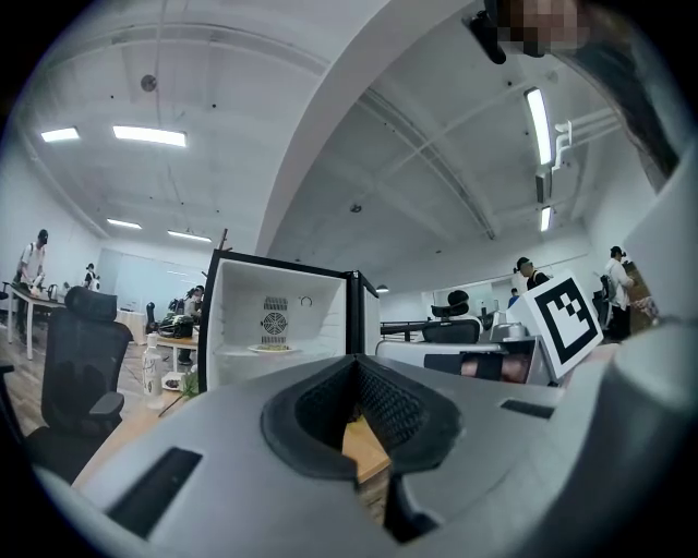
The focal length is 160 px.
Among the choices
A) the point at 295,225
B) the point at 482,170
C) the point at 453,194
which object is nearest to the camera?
the point at 482,170

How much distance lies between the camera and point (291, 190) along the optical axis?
1273 millimetres

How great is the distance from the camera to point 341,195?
9.621ft

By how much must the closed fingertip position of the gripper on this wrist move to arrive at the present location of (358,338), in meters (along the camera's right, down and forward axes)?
(0.015, 0.126, 0.359)

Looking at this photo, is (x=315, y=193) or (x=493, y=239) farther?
(x=493, y=239)

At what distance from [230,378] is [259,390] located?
58.5 cm

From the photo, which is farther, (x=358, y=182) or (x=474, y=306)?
(x=474, y=306)

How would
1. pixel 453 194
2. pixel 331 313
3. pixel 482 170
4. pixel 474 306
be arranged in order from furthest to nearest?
1. pixel 474 306
2. pixel 453 194
3. pixel 482 170
4. pixel 331 313

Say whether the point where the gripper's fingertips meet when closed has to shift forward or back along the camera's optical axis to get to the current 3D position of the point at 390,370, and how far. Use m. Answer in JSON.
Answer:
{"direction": "back", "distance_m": 0.024}

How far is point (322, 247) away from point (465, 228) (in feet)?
13.22

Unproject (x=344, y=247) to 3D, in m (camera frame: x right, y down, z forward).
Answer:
(-0.183, -0.877, 4.719)

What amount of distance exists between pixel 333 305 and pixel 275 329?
23.5 centimetres

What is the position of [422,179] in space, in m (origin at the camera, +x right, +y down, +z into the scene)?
(1.276, -1.752, 2.520)

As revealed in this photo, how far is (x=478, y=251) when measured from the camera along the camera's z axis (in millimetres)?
4480

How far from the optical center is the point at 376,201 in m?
3.07

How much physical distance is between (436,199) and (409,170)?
994 millimetres

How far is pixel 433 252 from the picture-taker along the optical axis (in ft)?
16.72

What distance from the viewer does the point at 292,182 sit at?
119.1cm

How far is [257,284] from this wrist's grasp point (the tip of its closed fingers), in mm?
549

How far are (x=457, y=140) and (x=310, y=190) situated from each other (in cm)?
253.4

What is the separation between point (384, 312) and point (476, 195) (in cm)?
444.1

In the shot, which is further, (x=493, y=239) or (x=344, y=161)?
(x=493, y=239)

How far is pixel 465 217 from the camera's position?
133.72 inches

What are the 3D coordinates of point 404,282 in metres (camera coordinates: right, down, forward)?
(1.854, 0.166, 5.525)

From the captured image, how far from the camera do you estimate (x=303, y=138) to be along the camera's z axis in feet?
2.71

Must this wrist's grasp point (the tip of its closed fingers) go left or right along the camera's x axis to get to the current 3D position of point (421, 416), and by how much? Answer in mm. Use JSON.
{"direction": "right", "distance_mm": 21}

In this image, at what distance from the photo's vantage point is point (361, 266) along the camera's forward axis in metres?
5.40
